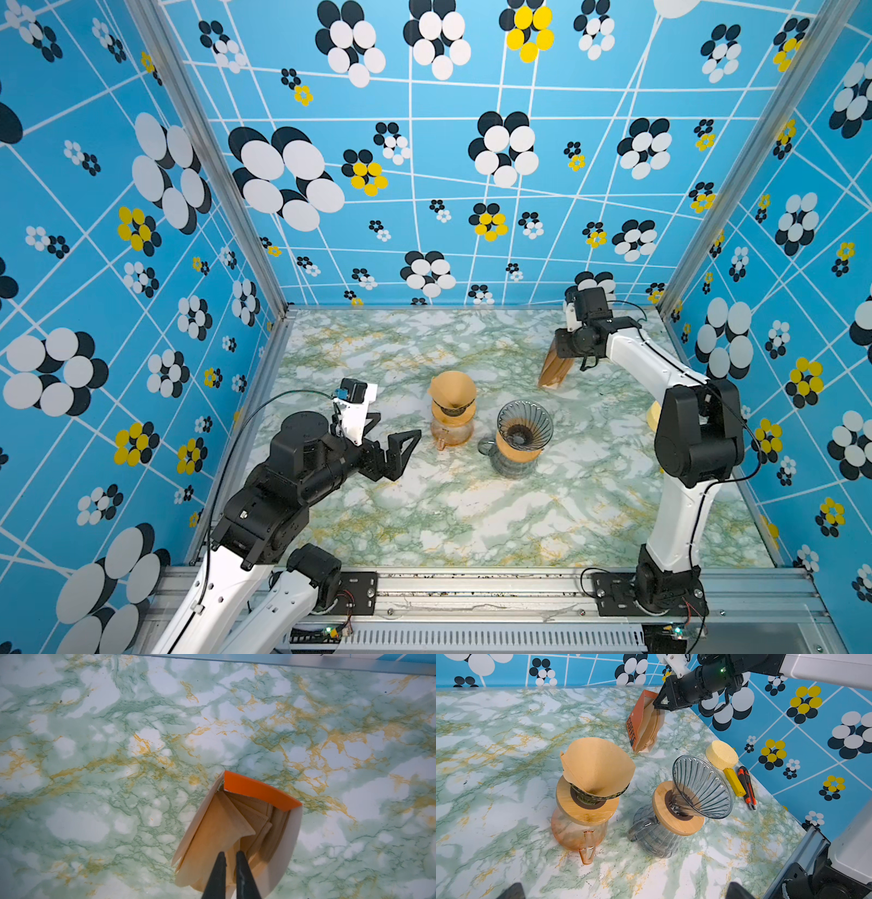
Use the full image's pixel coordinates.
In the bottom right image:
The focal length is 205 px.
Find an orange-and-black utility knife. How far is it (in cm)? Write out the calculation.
Position in the image: (746, 787)
Edges: (740, 766), (752, 809)
Size in pixels = √((752 − 740)² + (809 − 766)²) = 45 px
True size ≈ 14.1 cm
Distance = focal length × true size / size in pixels = 205 × 14.1 / 45 = 64.2 cm
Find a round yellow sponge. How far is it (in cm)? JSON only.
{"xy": [722, 755], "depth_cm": 65.9}
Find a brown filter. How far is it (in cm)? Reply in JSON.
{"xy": [596, 767], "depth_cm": 32.3}
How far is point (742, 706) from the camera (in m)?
0.75
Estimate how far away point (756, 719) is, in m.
0.72
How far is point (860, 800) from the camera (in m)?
0.57
